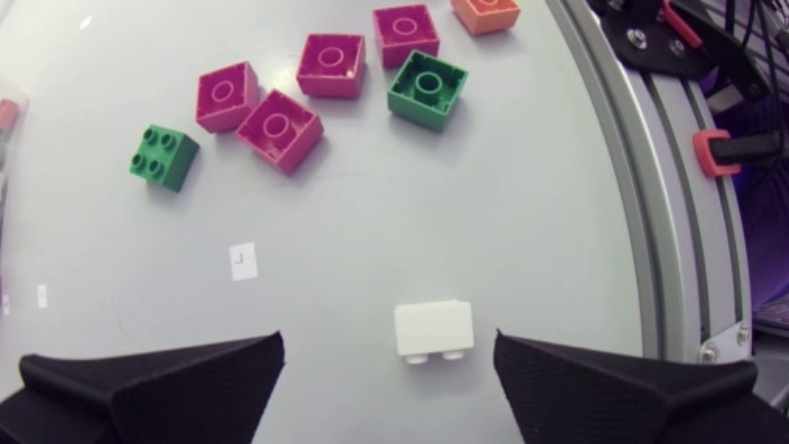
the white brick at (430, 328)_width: 0.8 inches.
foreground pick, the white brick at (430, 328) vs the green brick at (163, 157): The white brick.
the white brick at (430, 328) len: 1.2 inches.
